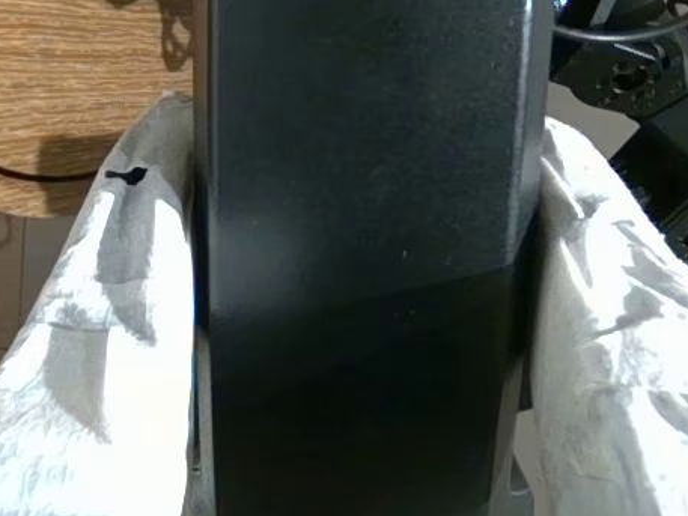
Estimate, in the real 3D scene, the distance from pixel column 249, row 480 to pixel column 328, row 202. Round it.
Close to 0.04 m.

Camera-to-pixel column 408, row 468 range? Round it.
The depth is 0.13 m.

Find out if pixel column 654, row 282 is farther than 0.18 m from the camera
no

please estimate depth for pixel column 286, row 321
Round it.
I'd say 0.12 m.

